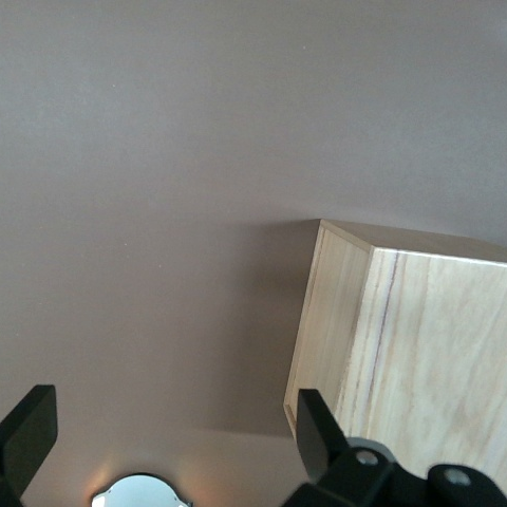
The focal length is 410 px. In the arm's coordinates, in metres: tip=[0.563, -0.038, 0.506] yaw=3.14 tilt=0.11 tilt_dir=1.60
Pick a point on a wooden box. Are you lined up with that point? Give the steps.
Wooden box: at (416, 343)
Going straight down, the gripper lands at: (195, 233)
Gap right in the picture ≈ 0.265 m
Gap up in the picture ≈ -0.109 m
Picture right, in the arm's axes = (cos(yaw), sin(yaw)) = (cos(3.14), sin(3.14)) = (-1.000, 0.002)
Picture up, in the arm's axes = (-sin(yaw), cos(yaw)) = (-0.002, -1.000)
Move = gap right × picture right + gap up × picture up = 0.265 × (-1.000, 0.002) + (-0.109) × (-0.002, -1.000) = (-0.265, 0.110) m
Target = tip + move = (0.563, -0.038) + (-0.265, 0.110) = (0.298, 0.072) m
Length of the move = √((-0.265)² + 0.110²) = 0.287 m
Lined up (within 0.02 m)? 0.287 ≥ 0.02, so no
